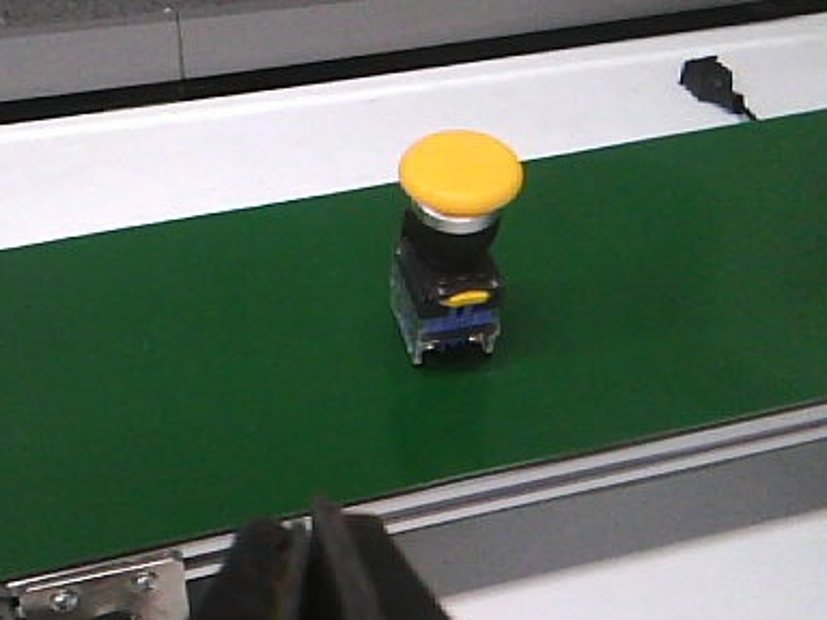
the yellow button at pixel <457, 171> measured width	36 mm.
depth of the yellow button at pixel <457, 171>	312 mm.
